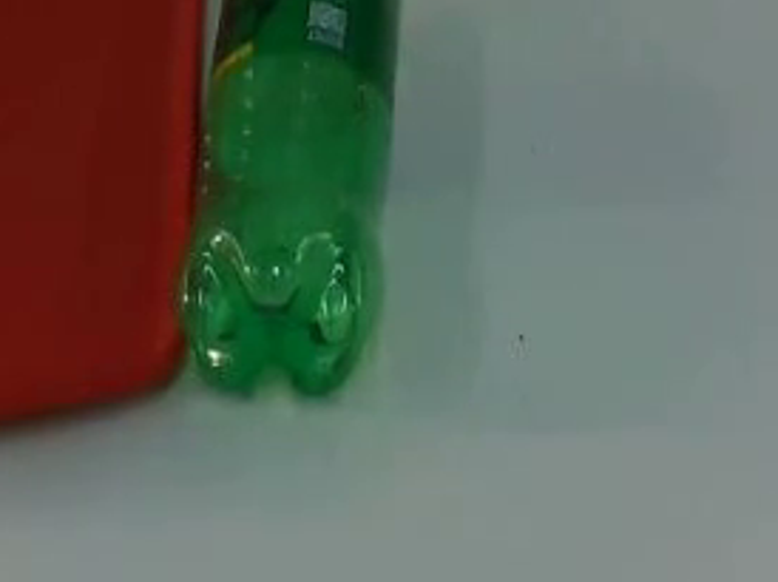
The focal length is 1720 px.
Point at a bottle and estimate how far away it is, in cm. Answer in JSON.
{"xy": [279, 276], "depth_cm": 48.1}
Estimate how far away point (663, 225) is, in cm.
55.5
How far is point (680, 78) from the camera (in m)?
0.602
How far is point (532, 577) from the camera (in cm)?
46.9
